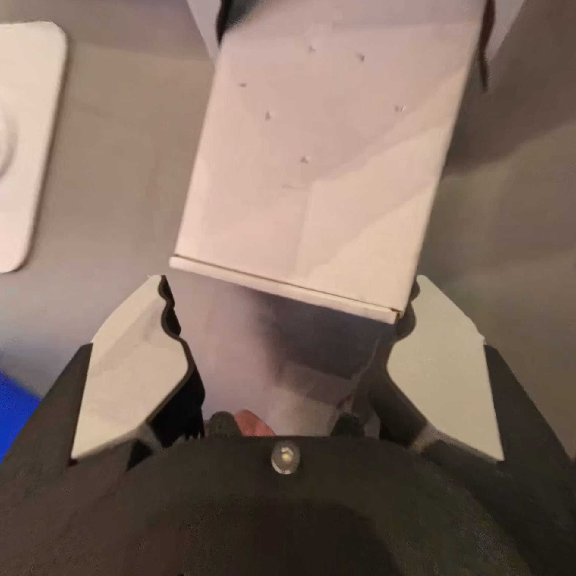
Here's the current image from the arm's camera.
A straight line from the closed white mailer box seen at (312, 155) to the white rounded tray seen at (27, 140) would be 28.8 cm long.
The white rounded tray seen at (27, 140) lies at roughly 22.1 cm from the camera.
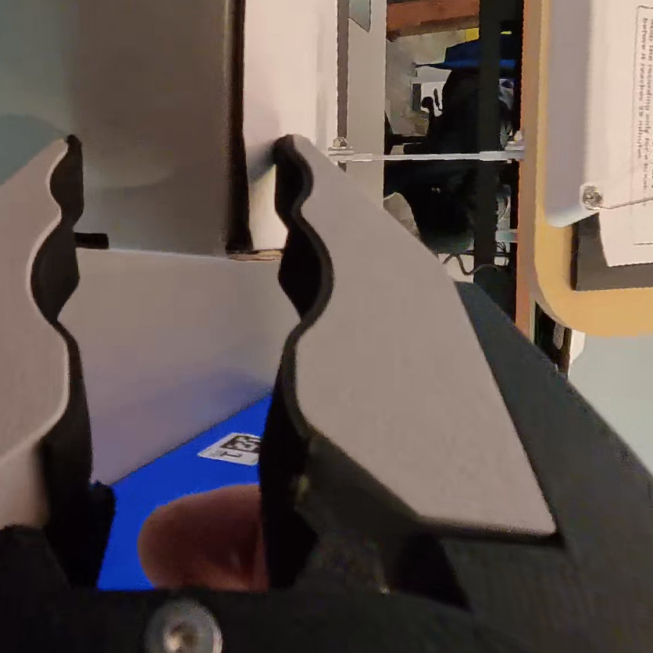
A straight line from the spot at pixel (261, 183) to the small white tag seen at (233, 448) would be 20.7 cm long.
The small white tag seen at (233, 448) lies at roughly 32.3 cm from the camera.
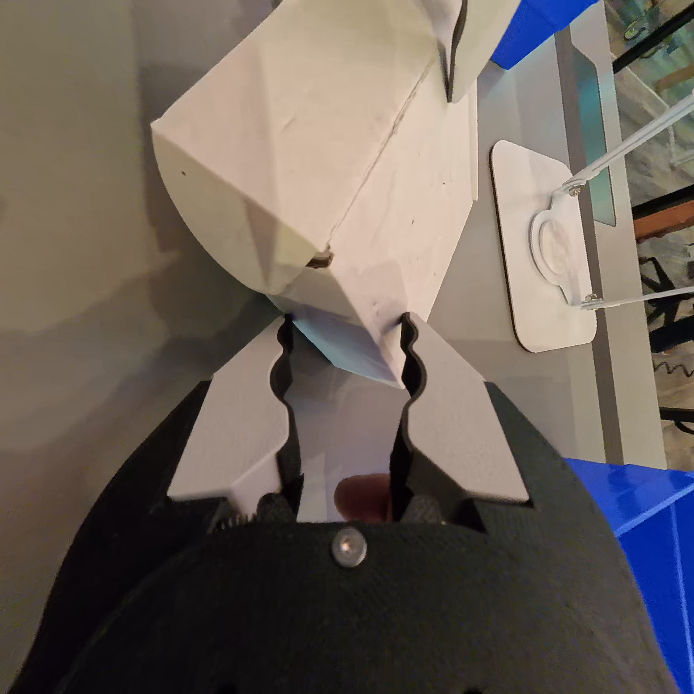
A straight line from the spot at pixel (642, 270) to the spot at pixel (388, 94) would be 305.0 cm long.
The spot at pixel (234, 36) lies at roughly 18.5 cm from the camera.
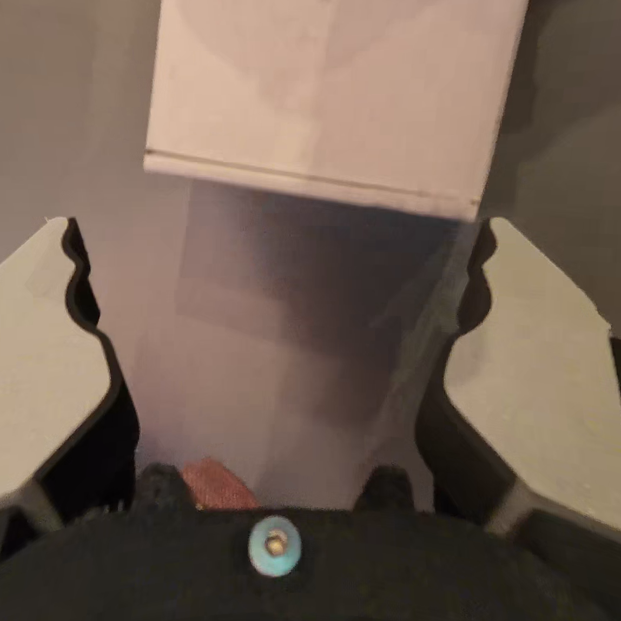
A straight line from the spot at pixel (482, 113) to the spot at pixel (459, 202) would be 2.3 cm long.
The spot at pixel (539, 341) lies at roughly 8.5 cm from the camera.
